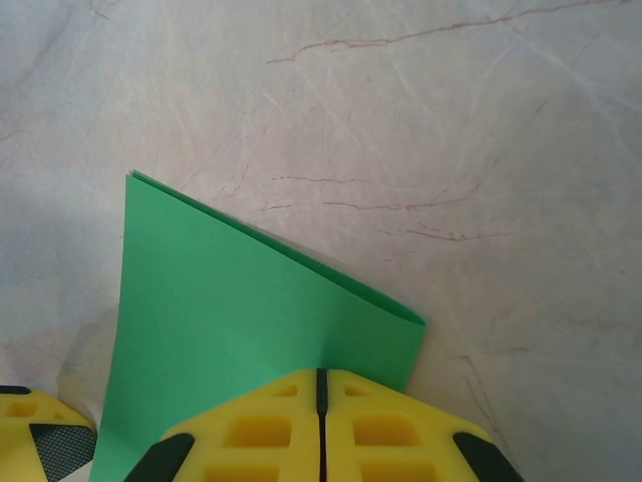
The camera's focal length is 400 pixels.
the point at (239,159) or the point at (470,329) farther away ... point at (239,159)
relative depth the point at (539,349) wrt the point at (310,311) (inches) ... -0.9
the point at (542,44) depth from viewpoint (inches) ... 2.4
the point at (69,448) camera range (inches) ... 6.1
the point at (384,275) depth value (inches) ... 3.2
